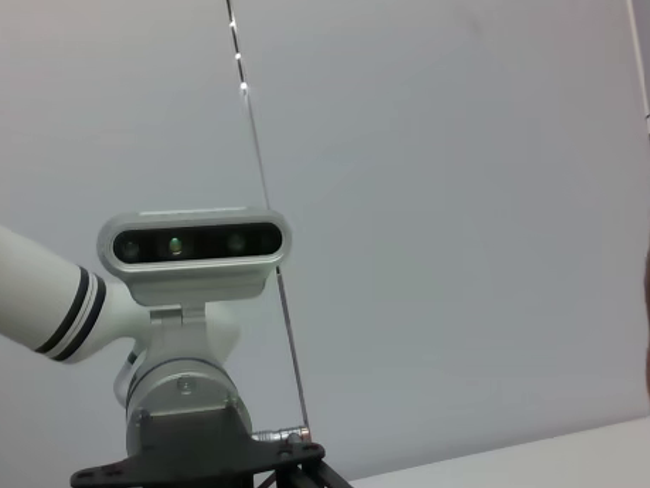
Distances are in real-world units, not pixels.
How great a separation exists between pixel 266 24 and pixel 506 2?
0.246 m

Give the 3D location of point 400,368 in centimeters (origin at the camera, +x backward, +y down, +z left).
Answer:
(-88.8, 12.9, -7.8)

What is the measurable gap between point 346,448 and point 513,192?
317mm

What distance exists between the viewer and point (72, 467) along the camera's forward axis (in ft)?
2.712

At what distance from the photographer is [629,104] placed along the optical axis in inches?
36.28

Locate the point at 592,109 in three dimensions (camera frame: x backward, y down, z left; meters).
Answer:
(-0.915, -0.138, -0.277)

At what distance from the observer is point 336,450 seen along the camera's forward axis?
2.879 ft

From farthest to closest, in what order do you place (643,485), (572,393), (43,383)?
(572,393) > (43,383) > (643,485)

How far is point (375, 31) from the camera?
0.878 m

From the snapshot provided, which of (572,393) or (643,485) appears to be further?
(572,393)

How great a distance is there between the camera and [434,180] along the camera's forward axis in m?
0.889

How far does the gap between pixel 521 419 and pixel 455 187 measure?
9.98 inches

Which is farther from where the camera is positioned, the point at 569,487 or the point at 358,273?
the point at 358,273

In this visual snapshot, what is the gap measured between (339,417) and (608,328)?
301 mm

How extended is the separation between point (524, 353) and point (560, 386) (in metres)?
0.052

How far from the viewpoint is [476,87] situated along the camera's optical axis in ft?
2.935

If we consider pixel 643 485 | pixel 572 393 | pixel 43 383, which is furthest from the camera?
pixel 572 393

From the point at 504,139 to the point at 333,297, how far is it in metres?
0.240

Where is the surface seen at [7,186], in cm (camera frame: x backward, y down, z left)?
(-82.2, -5.5, 30.6)

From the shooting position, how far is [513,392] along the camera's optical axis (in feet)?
2.976

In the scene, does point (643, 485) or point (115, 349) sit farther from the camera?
point (115, 349)

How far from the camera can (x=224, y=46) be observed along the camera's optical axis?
85.5cm

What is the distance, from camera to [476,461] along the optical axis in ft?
2.879
